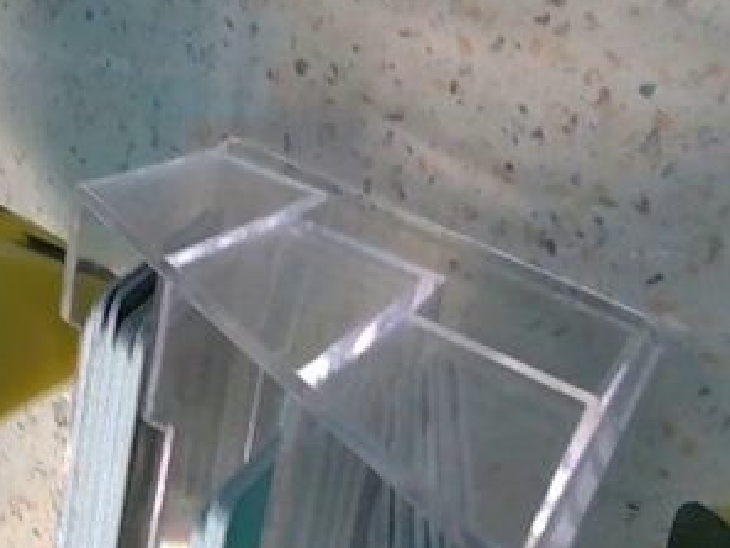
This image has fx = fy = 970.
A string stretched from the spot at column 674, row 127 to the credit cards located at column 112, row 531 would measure 0.095 m.
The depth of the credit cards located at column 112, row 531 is 0.135 m.
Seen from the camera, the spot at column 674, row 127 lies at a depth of 0.132 m.
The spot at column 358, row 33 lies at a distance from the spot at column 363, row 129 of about 0.017 m.
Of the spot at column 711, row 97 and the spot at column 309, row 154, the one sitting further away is the spot at column 309, row 154.
